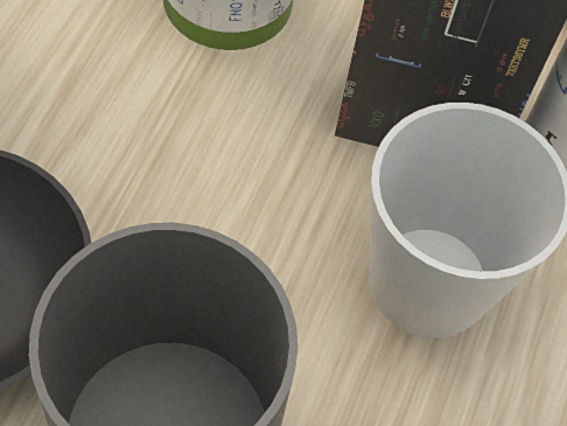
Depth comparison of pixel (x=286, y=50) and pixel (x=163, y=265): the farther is pixel (x=286, y=50).
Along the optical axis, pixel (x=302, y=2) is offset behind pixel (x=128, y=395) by 116 mm.
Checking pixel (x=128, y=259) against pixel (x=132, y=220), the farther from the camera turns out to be pixel (x=132, y=220).
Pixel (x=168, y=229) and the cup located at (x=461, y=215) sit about 170 mm from each other.
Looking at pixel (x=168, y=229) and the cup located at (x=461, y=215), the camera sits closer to pixel (x=168, y=229).
